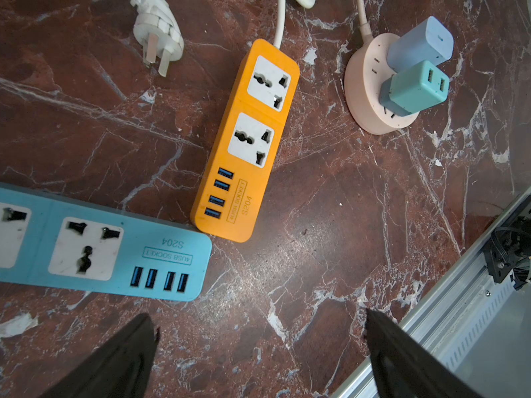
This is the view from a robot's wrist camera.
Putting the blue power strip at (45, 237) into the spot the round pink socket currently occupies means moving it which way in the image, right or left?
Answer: Right.
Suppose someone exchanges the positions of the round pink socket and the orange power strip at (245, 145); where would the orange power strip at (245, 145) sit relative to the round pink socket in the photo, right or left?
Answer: Right.
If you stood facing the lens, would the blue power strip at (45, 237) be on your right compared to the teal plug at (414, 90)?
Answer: Yes.
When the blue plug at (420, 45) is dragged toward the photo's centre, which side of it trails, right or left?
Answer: Right.
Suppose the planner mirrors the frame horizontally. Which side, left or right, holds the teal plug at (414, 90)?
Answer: Left.
